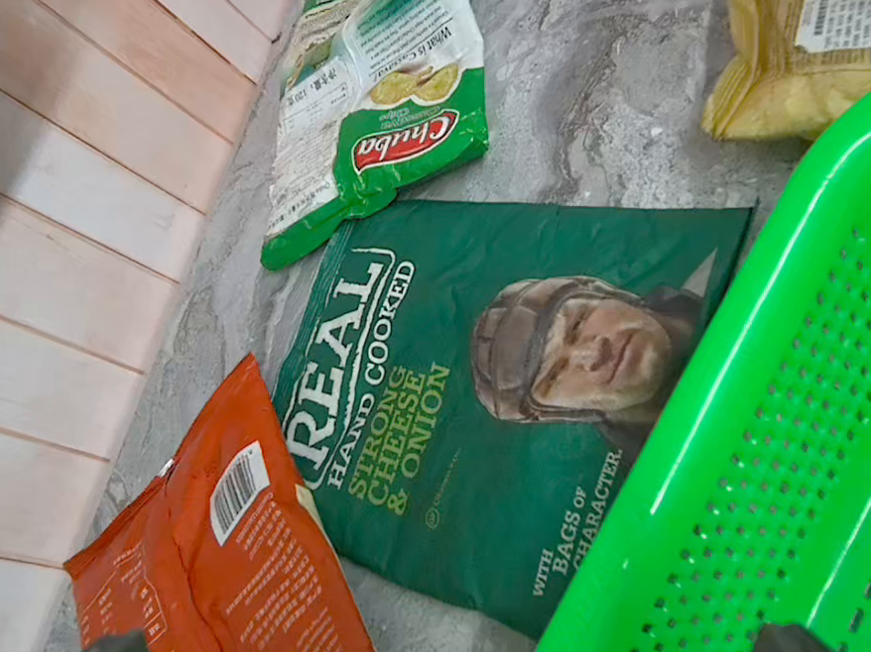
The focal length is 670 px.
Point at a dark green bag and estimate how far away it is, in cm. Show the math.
Position in the image: (496, 342)
Opposite edges: (375, 570), (557, 207)
Size in the image = √((557 - 375)² + (570 - 207)²) = 406 px
True size ≈ 19.1 cm
Distance = focal length × true size / size in the image = 670 × 19.1 / 406 = 31.5 cm
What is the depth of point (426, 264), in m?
0.374
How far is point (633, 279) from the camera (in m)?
0.304
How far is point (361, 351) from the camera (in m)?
0.373
